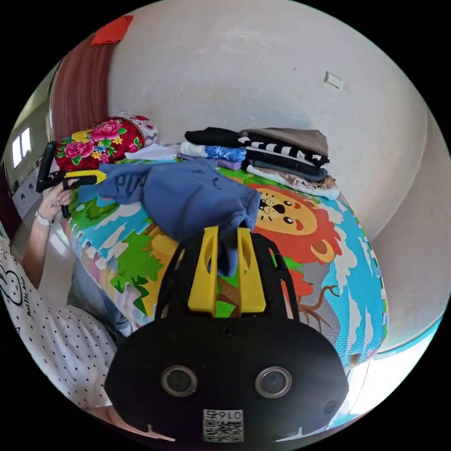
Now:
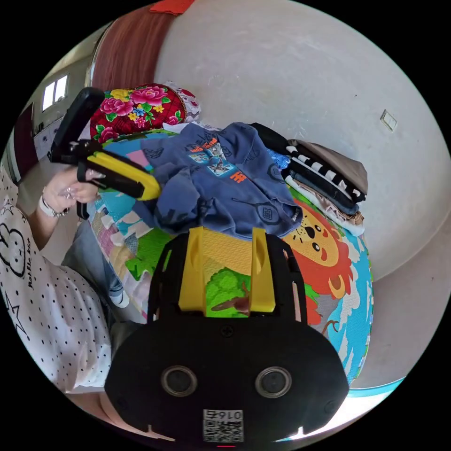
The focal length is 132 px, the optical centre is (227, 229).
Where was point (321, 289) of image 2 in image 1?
[303, 258]
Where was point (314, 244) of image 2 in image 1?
[286, 218]
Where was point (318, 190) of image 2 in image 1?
[280, 169]
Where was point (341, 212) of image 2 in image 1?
[309, 181]
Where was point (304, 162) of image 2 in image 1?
[258, 147]
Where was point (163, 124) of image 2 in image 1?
[125, 154]
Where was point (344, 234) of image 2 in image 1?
[320, 201]
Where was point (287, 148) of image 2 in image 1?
[239, 140]
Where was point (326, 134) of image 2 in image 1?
[276, 116]
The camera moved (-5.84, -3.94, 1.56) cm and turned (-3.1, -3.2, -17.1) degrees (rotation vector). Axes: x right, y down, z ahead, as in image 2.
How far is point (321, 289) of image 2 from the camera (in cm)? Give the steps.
Same point in image 1: (303, 258)
Lens distortion: too large to triangulate
Depth by eye: about 24.7 cm
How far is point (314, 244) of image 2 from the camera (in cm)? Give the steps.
Same point in image 1: (286, 218)
Lens distortion: too large to triangulate
Depth by eye: about 33.8 cm
